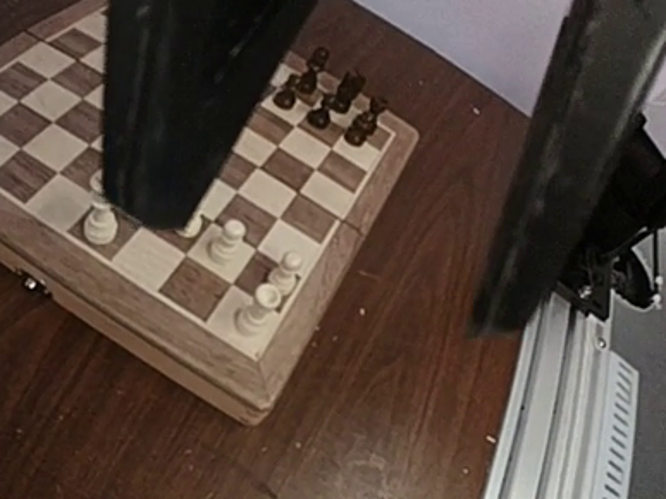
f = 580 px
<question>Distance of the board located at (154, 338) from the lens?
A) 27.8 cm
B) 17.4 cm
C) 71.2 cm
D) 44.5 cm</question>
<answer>A</answer>
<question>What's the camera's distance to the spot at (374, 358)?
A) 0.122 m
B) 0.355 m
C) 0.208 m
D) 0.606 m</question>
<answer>B</answer>
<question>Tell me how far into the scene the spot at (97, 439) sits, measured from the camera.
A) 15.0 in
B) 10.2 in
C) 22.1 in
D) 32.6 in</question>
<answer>B</answer>
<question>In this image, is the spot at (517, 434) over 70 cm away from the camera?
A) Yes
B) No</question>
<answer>B</answer>
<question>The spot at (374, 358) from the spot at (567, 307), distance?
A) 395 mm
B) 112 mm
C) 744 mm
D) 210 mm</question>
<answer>D</answer>
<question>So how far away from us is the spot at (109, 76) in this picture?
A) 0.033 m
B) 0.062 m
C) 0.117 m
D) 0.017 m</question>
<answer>B</answer>
